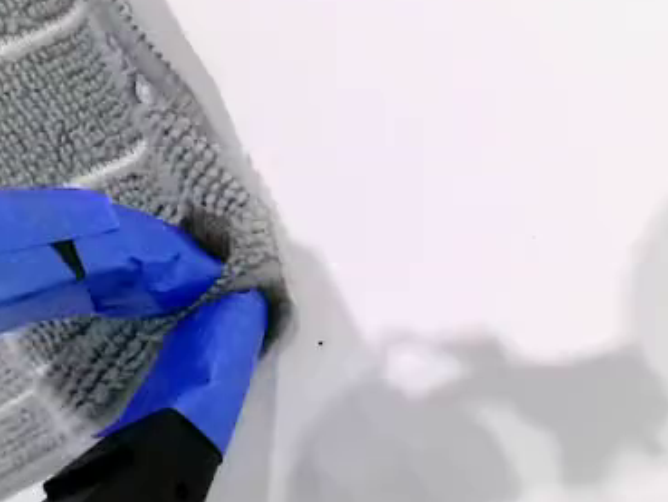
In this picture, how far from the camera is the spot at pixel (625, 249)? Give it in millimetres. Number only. 116
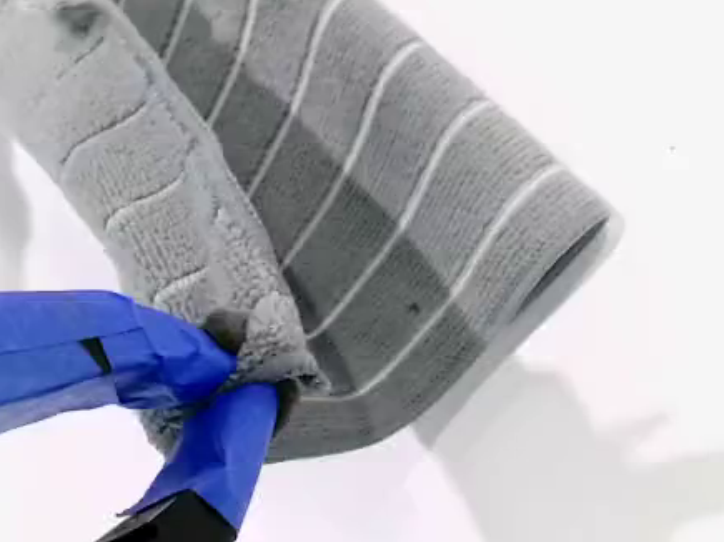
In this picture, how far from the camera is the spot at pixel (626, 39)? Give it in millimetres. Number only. 184
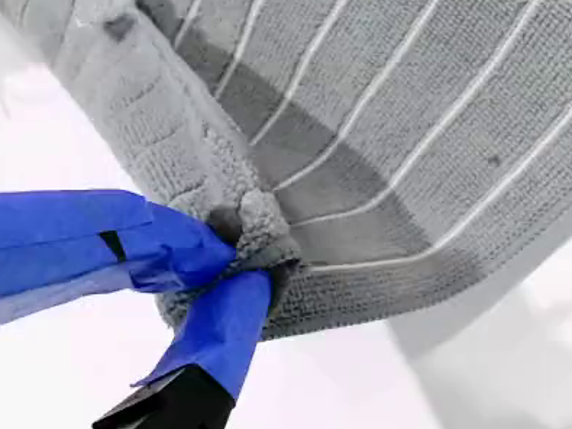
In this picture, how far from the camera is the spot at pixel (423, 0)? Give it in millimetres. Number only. 158
